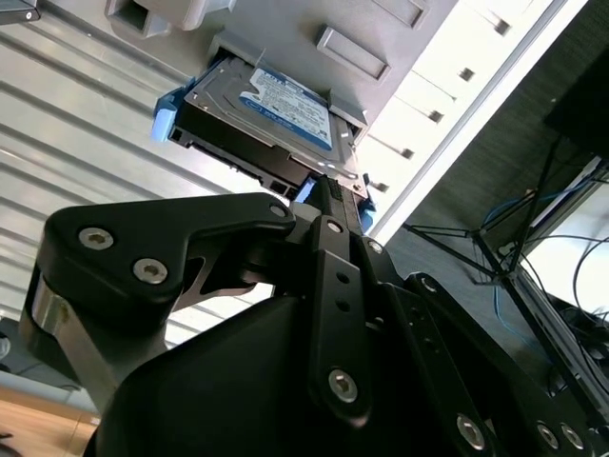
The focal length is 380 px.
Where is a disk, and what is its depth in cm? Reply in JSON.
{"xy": [285, 100], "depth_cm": 24.4}
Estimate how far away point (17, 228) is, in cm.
39.0
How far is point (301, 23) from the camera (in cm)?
28.1
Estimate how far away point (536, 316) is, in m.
0.963
